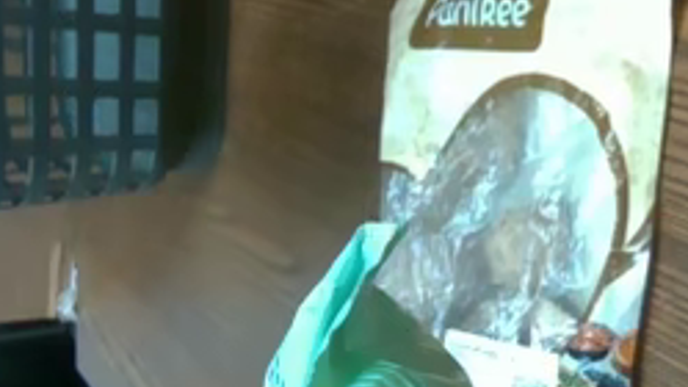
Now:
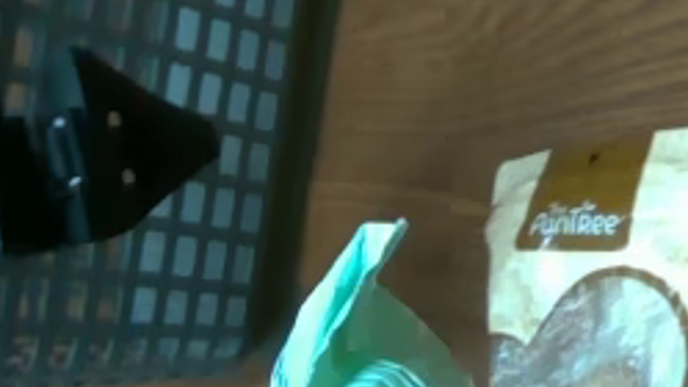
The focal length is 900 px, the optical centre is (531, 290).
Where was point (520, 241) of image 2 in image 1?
[416, 36]
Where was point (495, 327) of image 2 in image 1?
[387, 154]
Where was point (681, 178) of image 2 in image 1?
out of view
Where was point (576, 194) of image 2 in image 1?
out of view
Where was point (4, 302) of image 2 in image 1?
out of view
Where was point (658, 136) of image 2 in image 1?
out of view
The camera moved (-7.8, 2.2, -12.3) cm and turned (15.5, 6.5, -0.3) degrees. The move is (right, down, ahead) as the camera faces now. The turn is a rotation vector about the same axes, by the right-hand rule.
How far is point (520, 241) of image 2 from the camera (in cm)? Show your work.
In image 1: (416, 36)
Lens distortion: small
Corrected for the turn = (416, 36) rotated by (-15.5, -6.5, 0.3) degrees = (317, 283)
Disparity in x = 317 - 520 = -203 px
Pixels from centre = 317 - 531 = -214 px
Depth = (focal length * move right - pixels from centre * move ahead) / disparity = (900 * (-7.8) - (-214) * (-12.3)) / (-203) = (-7020 - 2632.2) / (-203) = -9652.2 / (-203) = 47.5 cm
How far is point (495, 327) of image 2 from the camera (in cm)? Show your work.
In image 1: (387, 154)
Lens distortion: small
Corrected for the turn = (387, 154) rotated by (-15.5, -6.5, 0.3) degrees = (280, 398)
Disparity in x = 280 - 495 = -215 px
Pixels from centre = 280 - 531 = -251 px
Depth = (focal length * move right - pixels from centre * move ahead) / disparity = (900 * (-7.8) - (-251) * (-12.3)) / (-215) = (-7020 - 3087.3) / (-215) = -10107.3 / (-215) = 47.0 cm
